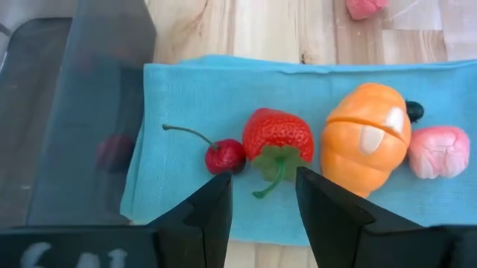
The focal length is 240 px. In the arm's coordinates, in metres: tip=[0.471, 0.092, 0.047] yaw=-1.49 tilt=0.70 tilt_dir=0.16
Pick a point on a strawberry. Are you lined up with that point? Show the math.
Strawberry: pixel (277, 135)
Going straight down, the gripper lands at: (262, 188)
Error right in the image ~ 0.008 m
Error up in the image ~ 0.021 m
Image right, in the arm's axes = (cos(yaw), sin(yaw)) = (cos(-1.49), sin(-1.49)) = (0.081, -0.997)
Image up, in the arm's axes = (-sin(yaw), cos(yaw)) = (0.997, 0.081)
Move = error right * image right + error up * image up = 0.008 * (0.081, -0.997) + 0.021 * (0.997, 0.081) = (0.022, -0.006) m
Goal = tip + move = (0.471, 0.092) + (0.022, -0.006) = (0.493, 0.086) m
Length of the move = sqrt(0.022**2 + (-0.006)**2) = 0.023 m
Lined up (within 0.02 m)? 0.023 >= 0.02, so no
